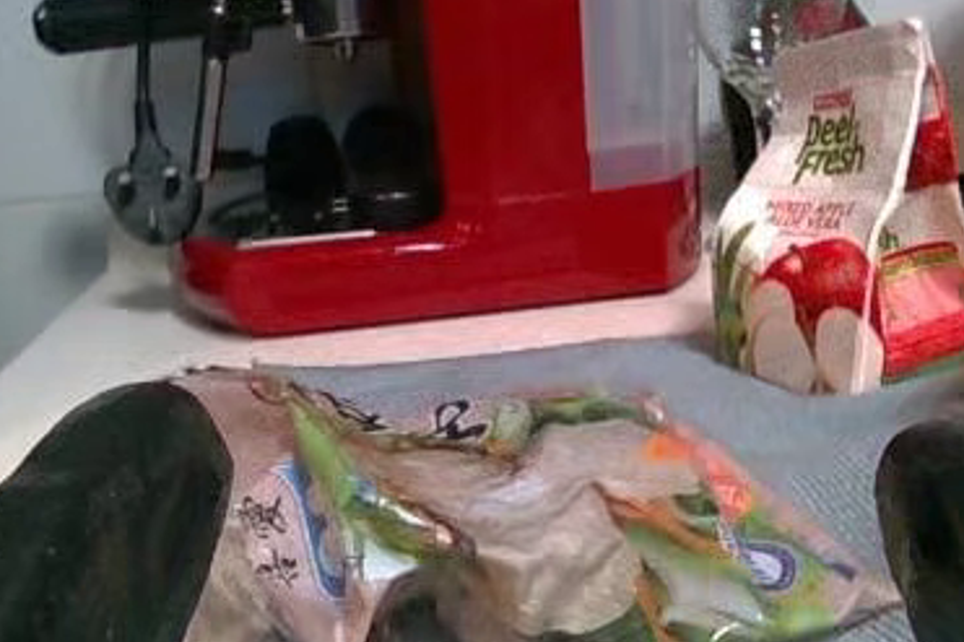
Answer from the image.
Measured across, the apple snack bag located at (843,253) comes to 7.9 cm.
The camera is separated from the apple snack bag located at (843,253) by 33.3 cm.
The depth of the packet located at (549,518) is 20.4 cm.
